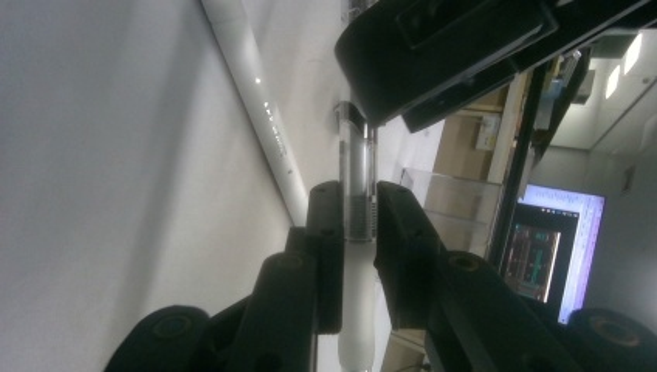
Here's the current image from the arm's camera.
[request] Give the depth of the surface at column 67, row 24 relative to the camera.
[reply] Approximately 8 cm.
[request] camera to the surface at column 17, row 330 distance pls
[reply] It's 9 cm away.
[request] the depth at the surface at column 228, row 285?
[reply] Looks like 16 cm.
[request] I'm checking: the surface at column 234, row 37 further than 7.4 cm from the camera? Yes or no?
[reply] Yes
